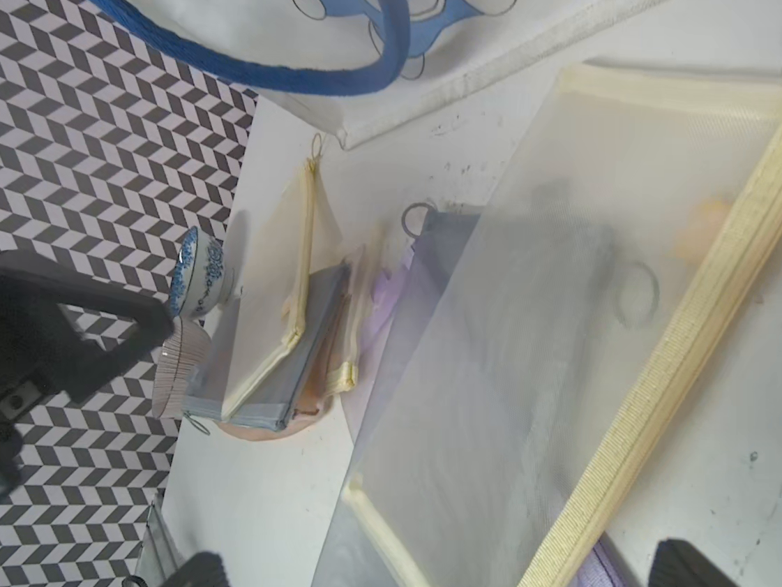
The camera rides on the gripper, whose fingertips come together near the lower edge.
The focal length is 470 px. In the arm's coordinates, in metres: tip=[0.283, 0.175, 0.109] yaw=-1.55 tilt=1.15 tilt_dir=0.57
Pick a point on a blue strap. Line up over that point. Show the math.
Blue strap: pixel (302, 81)
Where the gripper would land: (631, 563)
Offset right in the image ≈ -0.107 m
Offset up in the image ≈ 0.227 m
Image right, in the arm's axes = (cos(yaw), sin(yaw)) = (cos(-1.55), sin(-1.55)) = (0.021, -1.000)
Image up, in the arm's axes = (-sin(yaw), cos(yaw)) = (1.000, 0.021)
Move = offset right × image right + offset up × image up = -0.107 × (0.021, -1.000) + 0.227 × (1.000, 0.021) = (0.225, 0.112) m
Goal = tip + move = (0.283, 0.175) + (0.225, 0.112) = (0.508, 0.287) m
Distance to move = √(0.225² + 0.112²) = 0.251 m
Already lined up (within 0.02 m)? 0.251 ≥ 0.02, so no
